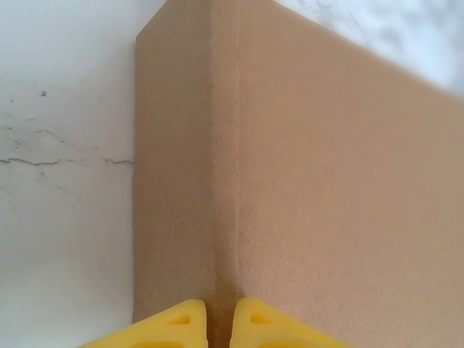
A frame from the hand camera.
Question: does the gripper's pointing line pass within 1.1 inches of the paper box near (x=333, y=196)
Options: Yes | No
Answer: No

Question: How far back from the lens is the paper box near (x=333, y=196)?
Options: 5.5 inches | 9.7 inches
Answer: 5.5 inches

